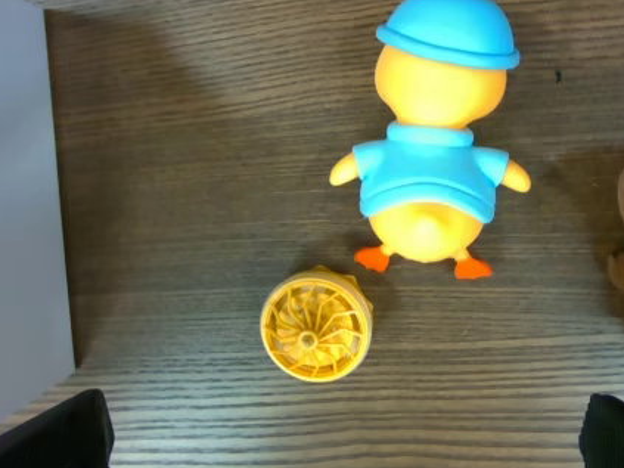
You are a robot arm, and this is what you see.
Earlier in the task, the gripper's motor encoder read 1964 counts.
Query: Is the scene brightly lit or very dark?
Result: Brightly lit
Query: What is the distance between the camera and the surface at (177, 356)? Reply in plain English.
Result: The surface at (177, 356) is at a depth of 10.3 inches.
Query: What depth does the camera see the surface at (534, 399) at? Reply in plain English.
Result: The surface at (534, 399) sits 8.9 inches from the camera.
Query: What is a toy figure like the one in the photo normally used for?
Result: Play or decoration
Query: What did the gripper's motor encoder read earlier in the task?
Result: The gripper's motor encoder read 1964 counts.
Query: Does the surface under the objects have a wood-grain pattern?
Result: Yes, it does
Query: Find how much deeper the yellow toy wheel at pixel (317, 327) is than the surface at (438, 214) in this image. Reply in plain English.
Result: The front-to-back separation from the surface at (438, 214) back to the yellow toy wheel at pixel (317, 327) is 1.7 inches.
